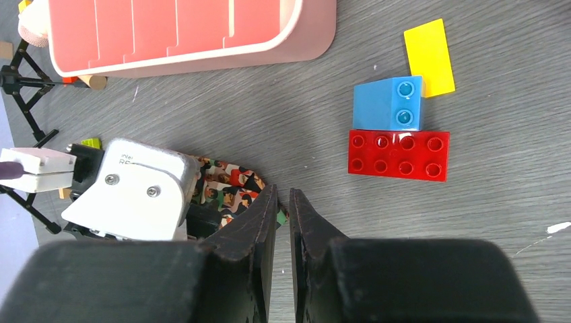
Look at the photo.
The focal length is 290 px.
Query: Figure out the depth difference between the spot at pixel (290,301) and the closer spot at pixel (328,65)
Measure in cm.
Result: around 4.7 centimetres
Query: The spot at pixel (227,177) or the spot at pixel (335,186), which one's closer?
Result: the spot at pixel (335,186)
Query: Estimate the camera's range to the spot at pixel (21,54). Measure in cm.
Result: around 45.5 centimetres
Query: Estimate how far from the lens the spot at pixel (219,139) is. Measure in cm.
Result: around 32.0 centimetres
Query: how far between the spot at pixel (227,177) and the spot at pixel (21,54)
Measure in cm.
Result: around 42.6 centimetres
